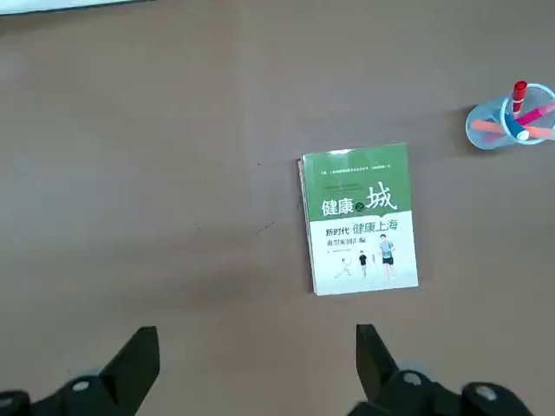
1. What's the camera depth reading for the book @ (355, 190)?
Around 0.555 m.
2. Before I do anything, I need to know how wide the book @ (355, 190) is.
Around 0.177 m.
